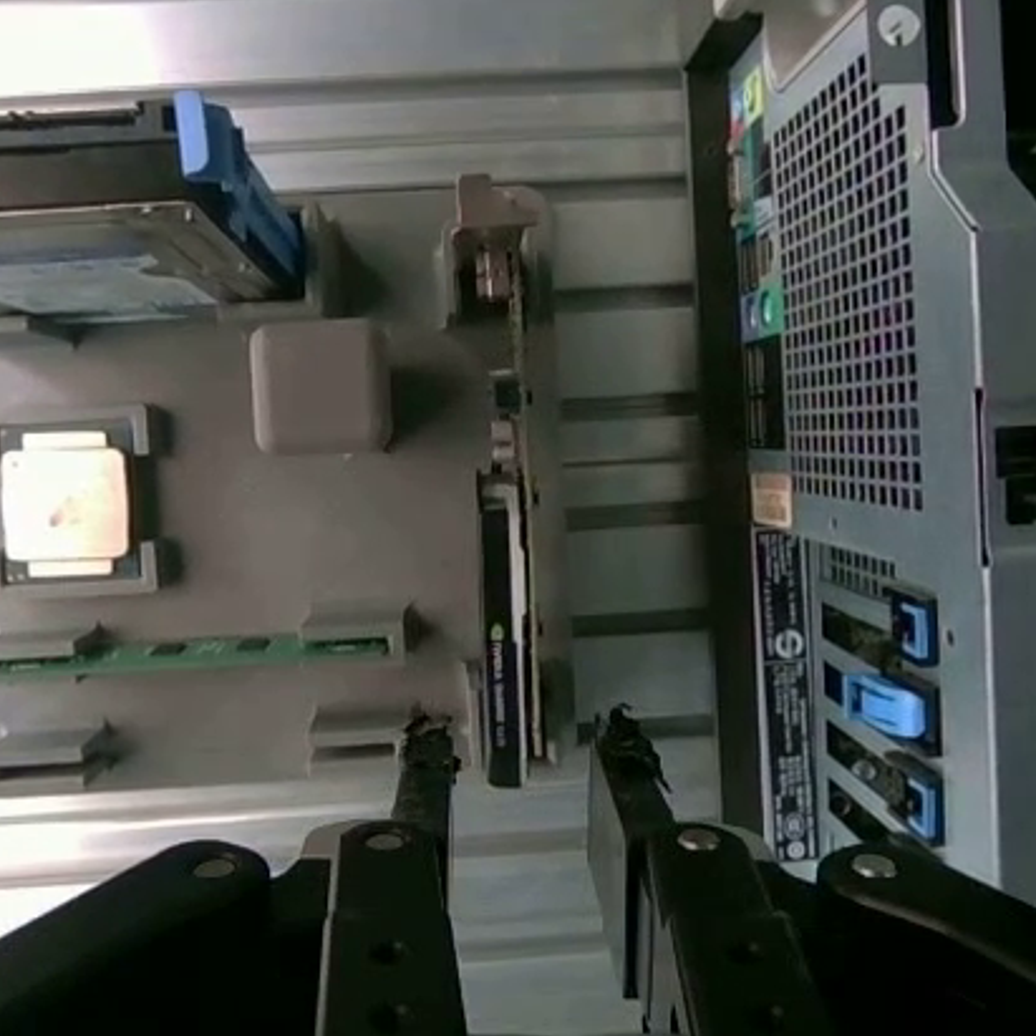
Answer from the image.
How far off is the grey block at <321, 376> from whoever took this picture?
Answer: 21.5cm, roughly.
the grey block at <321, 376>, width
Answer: Something like 2.9cm.
